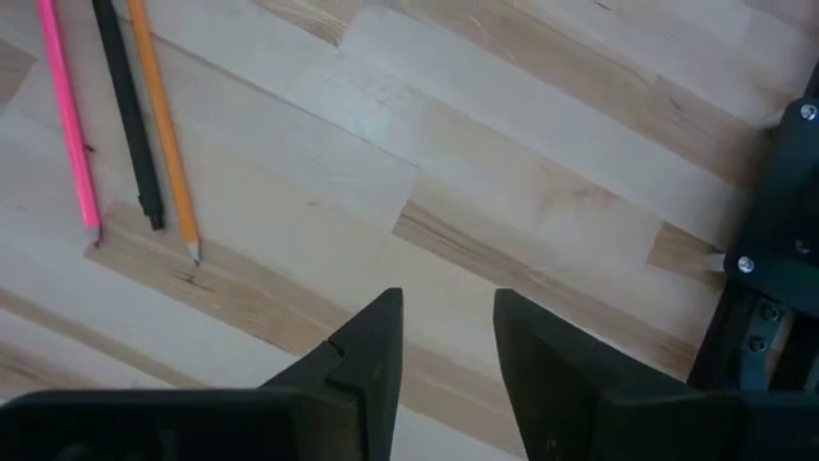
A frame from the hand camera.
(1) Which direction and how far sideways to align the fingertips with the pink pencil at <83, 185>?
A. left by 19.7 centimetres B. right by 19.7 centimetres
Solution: A
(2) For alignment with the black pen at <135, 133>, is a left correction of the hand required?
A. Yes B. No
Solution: A
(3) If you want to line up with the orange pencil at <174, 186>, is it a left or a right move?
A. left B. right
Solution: A
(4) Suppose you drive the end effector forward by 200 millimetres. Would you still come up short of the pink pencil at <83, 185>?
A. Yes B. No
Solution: B
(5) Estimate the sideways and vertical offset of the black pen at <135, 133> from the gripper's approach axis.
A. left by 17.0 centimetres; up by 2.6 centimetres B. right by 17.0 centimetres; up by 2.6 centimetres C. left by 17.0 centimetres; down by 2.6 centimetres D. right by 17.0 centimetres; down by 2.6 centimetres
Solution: A
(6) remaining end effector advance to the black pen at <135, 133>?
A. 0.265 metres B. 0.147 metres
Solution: B
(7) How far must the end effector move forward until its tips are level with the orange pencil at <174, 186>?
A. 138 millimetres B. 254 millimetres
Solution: A
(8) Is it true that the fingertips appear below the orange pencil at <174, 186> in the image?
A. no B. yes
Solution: B
